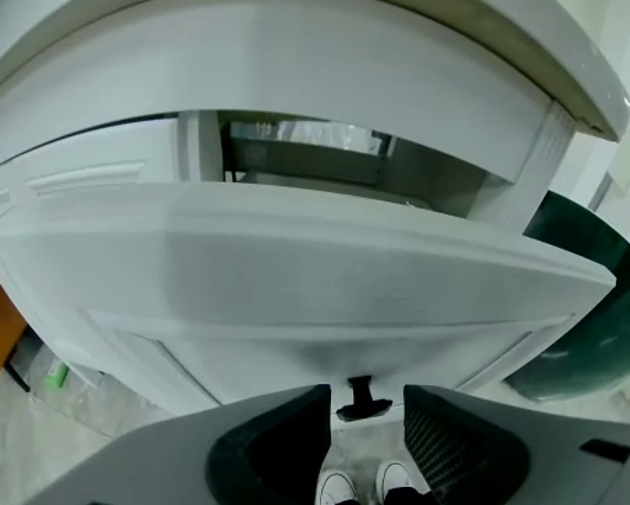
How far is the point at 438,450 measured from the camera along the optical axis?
4.8cm

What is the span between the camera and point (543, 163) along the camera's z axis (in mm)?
114

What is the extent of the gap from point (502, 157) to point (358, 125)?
122mm

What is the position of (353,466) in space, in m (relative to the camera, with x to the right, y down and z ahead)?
(0.061, 0.505, 0.341)

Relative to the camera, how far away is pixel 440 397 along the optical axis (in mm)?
58

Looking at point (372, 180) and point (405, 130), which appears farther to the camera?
point (372, 180)

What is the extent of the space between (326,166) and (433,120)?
17.56 inches

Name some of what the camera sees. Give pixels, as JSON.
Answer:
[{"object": "white drawer", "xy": [310, 284]}]

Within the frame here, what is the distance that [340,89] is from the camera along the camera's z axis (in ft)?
0.41

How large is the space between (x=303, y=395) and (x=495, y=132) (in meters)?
0.22

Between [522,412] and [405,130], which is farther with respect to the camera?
[405,130]

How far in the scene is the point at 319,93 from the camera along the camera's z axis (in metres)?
0.13

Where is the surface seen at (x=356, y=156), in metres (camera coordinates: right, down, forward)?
(0.100, -0.254, 0.530)

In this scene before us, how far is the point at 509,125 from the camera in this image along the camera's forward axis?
0.11 meters

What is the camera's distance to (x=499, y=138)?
118mm

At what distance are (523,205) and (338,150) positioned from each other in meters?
0.47

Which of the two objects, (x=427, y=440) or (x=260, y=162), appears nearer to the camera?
(x=427, y=440)

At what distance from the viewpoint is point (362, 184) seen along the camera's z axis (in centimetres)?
56.4
